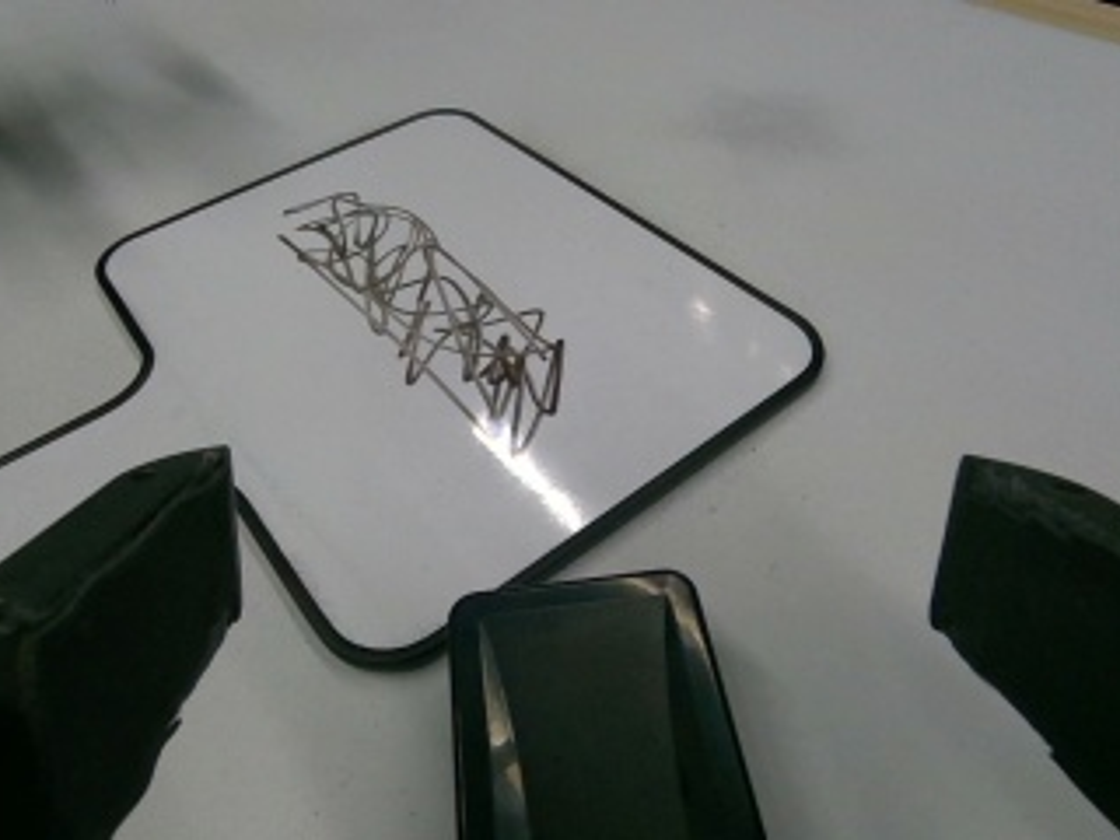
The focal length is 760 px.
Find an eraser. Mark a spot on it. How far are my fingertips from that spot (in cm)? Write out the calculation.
Where the fingertips would meet: pixel (566, 464), depth ≈ 11.2 cm
Eraser: pixel (589, 712), depth ≈ 13.2 cm
Forward = object depth - fingertip depth = 13.2 - 11.2 = 2.0 cm
Right of the fingertips ≈ 0.6 cm
Down from the fingertips ≈ 4.4 cm
Straight-line distance = √(forward² + right² + down²) = √(2.0² + 0.6² + 4.4²) = 4.9 cm
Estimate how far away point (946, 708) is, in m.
0.154
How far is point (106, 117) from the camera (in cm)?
35.3
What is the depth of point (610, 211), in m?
0.267
